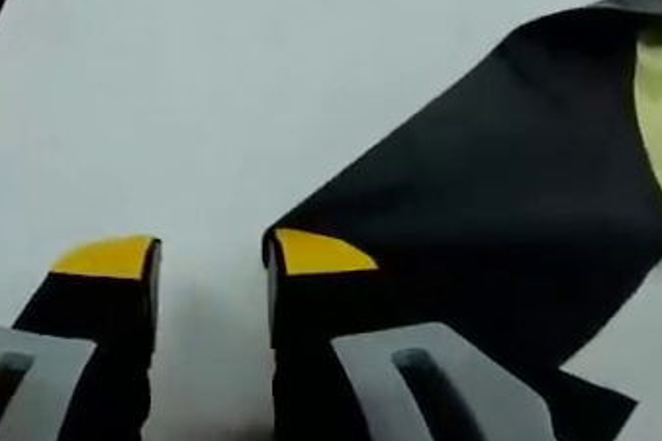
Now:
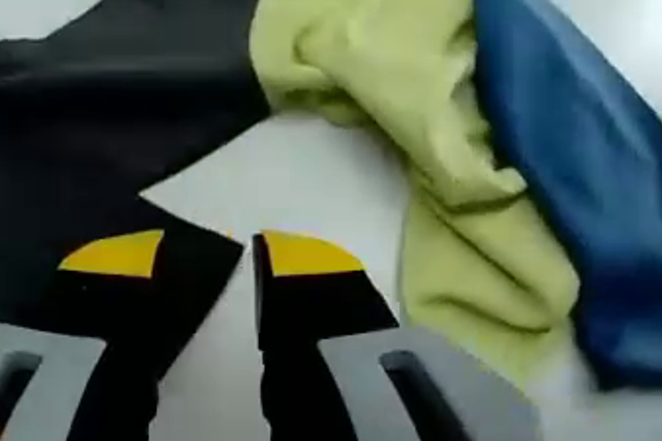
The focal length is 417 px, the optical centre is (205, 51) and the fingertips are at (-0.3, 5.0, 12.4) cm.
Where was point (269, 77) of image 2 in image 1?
out of view
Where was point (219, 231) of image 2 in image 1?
[622, 392]
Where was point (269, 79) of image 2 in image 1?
out of view
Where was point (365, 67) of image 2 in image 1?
out of view
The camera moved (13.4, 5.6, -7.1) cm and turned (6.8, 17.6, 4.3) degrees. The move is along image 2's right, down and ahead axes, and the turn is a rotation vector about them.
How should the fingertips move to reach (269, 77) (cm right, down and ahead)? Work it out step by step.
Same point in image 1: out of view, so can't triangulate
Depth by eye ≈ 18.1 cm
Right of the camera = (x - centre x) * depth / focal length = (269 - 205) * 18.1 / 417 = 2.8 cm
Down from the camera = (y - centre y) * depth / focal length = (77 - 51) * 18.1 / 417 = 1.1 cm
From the fingertips = (right, down, depth) - fingertips = (2.8, 1.1, 18.1) - (-0.3, 5.0, 12.4) = (3.1, -3.9, 5.7) cm
Between the fingers? no
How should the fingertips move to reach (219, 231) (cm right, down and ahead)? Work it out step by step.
Same point in image 1: (622, 392)
Lens distortion: too large to triangulate
Depth by eye ≈ 14.8 cm
Right of the camera ≈ 0.5 cm
Down from the camera ≈ 6.8 cm
From the fingertips = (right, down, depth) - fingertips = (0.5, 6.8, 14.8) - (-0.3, 5.0, 12.4) = (0.8, 1.8, 2.4) cm
Between the fingers? no
